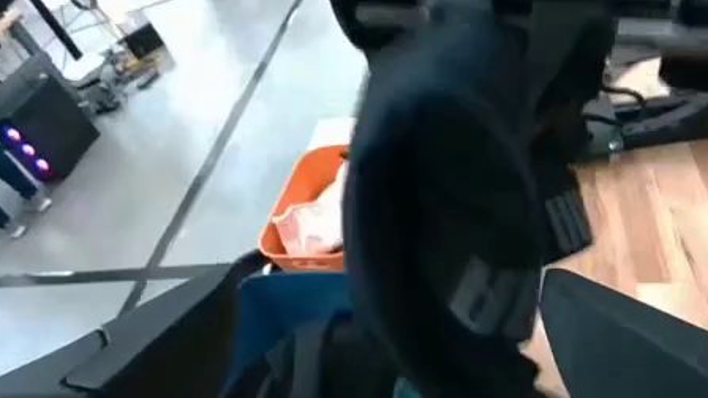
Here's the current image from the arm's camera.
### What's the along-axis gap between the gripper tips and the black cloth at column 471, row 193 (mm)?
~68 mm.

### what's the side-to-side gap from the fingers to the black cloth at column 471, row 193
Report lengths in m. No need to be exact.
Right 0.03 m.

